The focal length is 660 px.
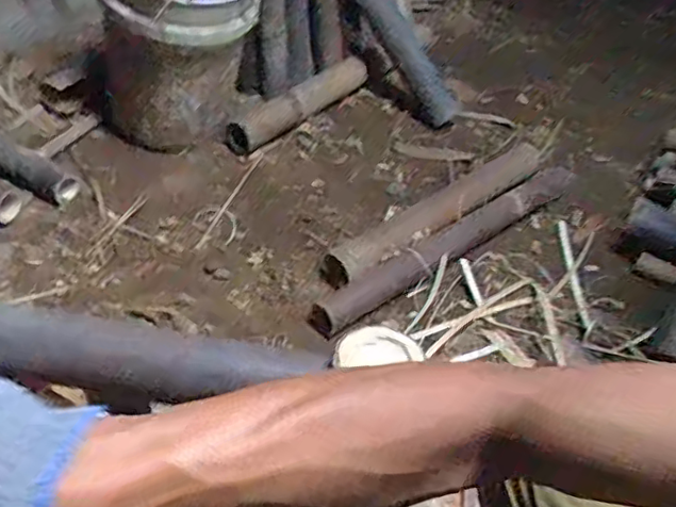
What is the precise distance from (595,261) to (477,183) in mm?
286

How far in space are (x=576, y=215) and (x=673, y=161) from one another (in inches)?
8.86

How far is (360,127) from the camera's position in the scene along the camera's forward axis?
1.537 m

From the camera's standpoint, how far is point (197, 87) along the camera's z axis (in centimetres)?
136.8

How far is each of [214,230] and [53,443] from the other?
96.1cm

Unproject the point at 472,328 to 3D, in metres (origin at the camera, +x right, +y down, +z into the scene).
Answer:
(0.231, 0.129, 1.137)

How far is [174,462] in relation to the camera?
30.5 cm

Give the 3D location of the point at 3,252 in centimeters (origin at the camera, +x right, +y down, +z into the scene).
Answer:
(-58.8, -0.1, 116.1)

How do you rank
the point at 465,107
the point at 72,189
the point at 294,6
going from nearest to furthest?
the point at 72,189
the point at 294,6
the point at 465,107

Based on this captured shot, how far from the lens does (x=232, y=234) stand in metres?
1.253

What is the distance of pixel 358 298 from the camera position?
1156mm

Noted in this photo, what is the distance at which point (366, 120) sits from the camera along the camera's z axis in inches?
60.21

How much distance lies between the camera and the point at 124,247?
3.994 ft

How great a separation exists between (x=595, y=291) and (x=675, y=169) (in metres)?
0.376

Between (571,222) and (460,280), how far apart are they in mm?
379

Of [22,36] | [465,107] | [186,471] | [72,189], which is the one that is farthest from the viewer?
[465,107]

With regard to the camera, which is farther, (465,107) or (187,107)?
(465,107)

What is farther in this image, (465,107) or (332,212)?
(465,107)

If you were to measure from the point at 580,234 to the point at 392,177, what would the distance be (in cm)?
41.7

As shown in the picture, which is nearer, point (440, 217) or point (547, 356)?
point (547, 356)

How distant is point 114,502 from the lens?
29.5cm

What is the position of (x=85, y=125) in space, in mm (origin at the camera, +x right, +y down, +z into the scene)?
(-537, -273, 1406)

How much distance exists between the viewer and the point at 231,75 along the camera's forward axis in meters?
1.376
